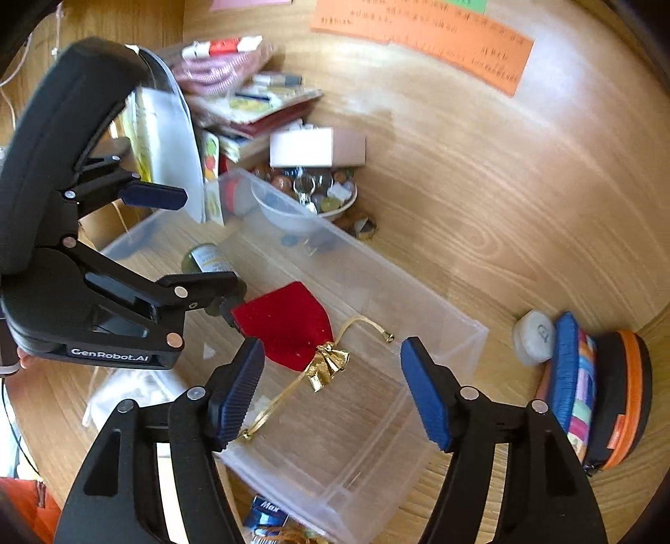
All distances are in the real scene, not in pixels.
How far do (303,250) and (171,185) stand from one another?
200 millimetres

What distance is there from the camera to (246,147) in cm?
21.2

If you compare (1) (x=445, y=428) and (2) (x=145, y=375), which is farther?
(2) (x=145, y=375)

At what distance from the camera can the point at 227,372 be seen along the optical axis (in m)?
0.082

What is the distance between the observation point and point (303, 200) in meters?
0.233

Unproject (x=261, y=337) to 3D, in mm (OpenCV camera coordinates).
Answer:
(-49, 41, 175)

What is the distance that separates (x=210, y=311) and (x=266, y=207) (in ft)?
0.354

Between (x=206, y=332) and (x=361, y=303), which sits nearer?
(x=206, y=332)

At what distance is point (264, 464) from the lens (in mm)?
149

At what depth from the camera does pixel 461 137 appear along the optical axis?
19.1cm

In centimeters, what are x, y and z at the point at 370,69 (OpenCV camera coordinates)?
(3.8, -20.2, 18.7)

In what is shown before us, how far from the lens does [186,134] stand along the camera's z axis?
0.190m

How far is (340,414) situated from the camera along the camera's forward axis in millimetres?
183

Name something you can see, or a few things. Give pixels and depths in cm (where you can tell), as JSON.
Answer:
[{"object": "green pump bottle", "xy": [205, 257], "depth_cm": 19.3}, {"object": "orange-rimmed case", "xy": [607, 385]}, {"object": "clear plastic bin", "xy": [439, 322]}, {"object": "white disc", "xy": [534, 337], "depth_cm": 22.1}]

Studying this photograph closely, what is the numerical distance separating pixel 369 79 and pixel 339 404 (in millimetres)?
295

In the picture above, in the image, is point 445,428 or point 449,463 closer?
point 445,428

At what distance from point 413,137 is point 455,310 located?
0.553 ft

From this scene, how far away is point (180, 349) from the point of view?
85 mm
